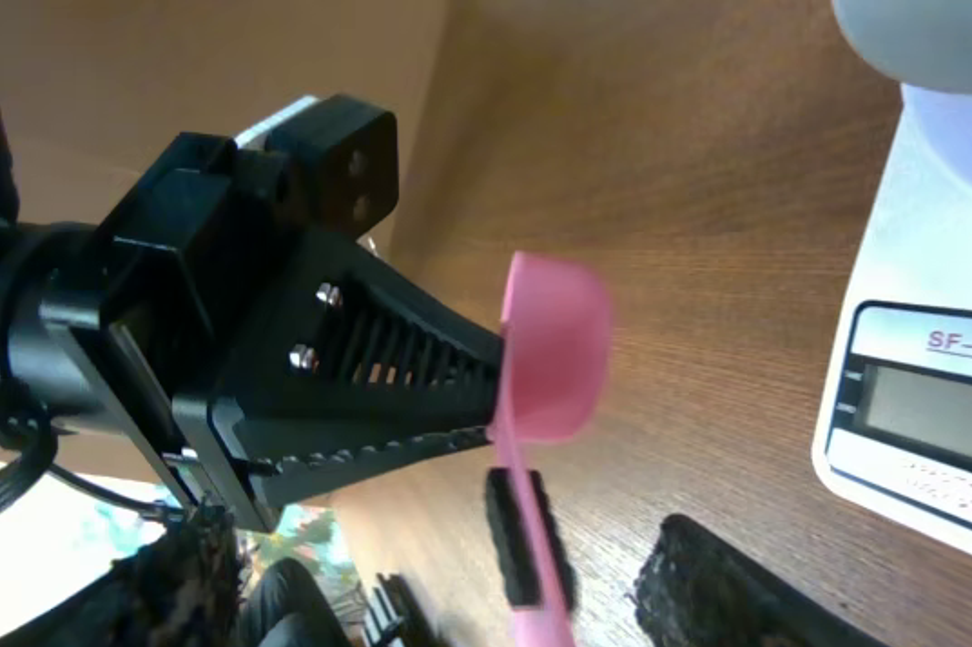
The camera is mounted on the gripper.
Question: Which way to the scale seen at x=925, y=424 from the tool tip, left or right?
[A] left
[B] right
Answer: B

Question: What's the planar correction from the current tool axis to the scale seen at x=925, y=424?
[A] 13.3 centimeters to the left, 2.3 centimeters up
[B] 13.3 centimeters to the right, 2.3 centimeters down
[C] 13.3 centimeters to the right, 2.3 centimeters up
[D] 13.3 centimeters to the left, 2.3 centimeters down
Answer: B

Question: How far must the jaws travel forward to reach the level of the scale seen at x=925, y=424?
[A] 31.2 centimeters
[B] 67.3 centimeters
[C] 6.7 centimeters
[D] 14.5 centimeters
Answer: C

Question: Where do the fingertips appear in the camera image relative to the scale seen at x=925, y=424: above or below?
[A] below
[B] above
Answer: A

